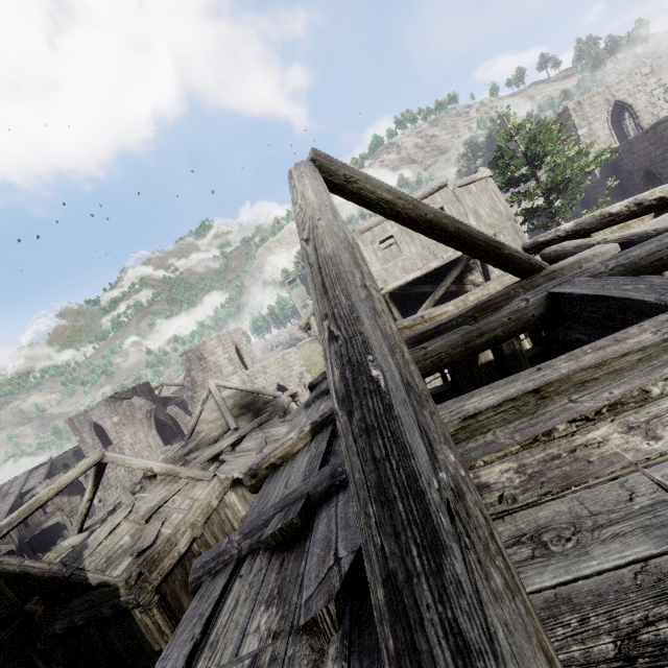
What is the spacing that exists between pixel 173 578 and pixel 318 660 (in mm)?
12049

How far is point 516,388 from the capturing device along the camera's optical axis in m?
2.47

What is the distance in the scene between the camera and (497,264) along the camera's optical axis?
5.89m

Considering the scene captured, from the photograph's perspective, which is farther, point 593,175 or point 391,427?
point 593,175

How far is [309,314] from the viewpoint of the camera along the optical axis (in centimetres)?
2042

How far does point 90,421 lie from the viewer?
3394cm

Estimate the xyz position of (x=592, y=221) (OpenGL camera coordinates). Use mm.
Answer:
(5774, 2508, -7465)

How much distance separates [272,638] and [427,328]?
17.2 feet

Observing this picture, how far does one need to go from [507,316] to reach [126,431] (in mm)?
38483

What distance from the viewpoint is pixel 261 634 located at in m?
1.98

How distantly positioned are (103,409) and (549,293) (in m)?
39.8

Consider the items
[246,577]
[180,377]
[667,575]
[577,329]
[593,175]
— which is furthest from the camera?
[180,377]

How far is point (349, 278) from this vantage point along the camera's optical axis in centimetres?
206

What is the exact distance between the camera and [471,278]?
16312 mm

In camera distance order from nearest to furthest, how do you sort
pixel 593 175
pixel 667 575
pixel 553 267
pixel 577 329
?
1. pixel 667 575
2. pixel 577 329
3. pixel 553 267
4. pixel 593 175

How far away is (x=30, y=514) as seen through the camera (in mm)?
11695

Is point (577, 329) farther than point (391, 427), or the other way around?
point (577, 329)

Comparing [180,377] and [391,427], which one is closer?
[391,427]

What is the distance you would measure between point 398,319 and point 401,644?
15760mm

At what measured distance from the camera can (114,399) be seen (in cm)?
3391

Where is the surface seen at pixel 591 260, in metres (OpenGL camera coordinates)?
(4.37, 1.25, -5.67)

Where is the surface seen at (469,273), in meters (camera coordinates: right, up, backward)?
(6.61, 2.93, -16.33)

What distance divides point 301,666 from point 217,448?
685 inches
